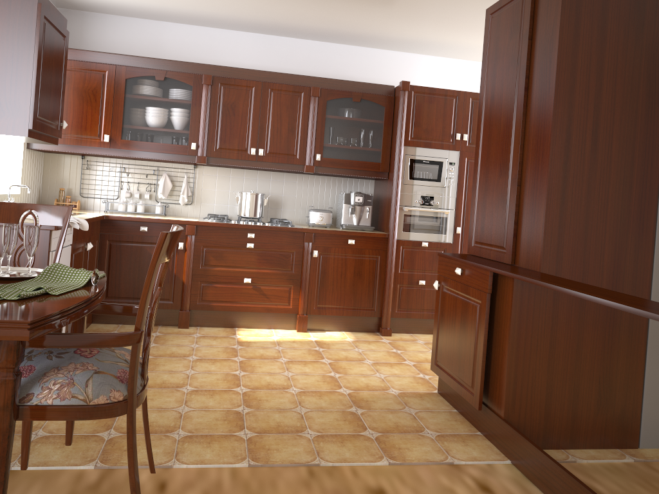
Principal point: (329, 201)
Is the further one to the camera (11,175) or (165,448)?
(11,175)

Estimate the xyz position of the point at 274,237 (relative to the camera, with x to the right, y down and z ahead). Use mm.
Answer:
(-428, 276, 4424)

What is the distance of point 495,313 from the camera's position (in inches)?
105

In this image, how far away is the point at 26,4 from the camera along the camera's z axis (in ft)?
9.63

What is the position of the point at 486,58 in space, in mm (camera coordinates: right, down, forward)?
(880, -802, 3195)

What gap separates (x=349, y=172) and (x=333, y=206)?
0.53 meters

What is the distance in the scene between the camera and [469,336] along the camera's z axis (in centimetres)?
277

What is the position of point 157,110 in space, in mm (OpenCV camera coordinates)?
(-1315, -695, 4362)

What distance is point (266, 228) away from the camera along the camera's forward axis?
437cm

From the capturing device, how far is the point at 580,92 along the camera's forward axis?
2560mm

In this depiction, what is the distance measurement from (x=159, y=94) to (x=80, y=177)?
3.33 feet

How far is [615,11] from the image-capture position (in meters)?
2.59

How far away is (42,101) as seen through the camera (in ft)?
10.1

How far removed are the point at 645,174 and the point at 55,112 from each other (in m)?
3.16

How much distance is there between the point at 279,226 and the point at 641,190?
255 centimetres

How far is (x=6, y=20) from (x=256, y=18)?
2.00 metres

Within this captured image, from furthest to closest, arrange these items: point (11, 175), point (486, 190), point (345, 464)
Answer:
point (11, 175), point (486, 190), point (345, 464)

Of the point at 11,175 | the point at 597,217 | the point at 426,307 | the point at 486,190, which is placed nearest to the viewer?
the point at 597,217

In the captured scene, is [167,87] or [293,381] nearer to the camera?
[293,381]

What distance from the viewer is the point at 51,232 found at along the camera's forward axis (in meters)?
2.98

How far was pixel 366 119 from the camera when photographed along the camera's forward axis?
467 cm

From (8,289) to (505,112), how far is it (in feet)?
7.78

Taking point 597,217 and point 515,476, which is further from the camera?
point 597,217
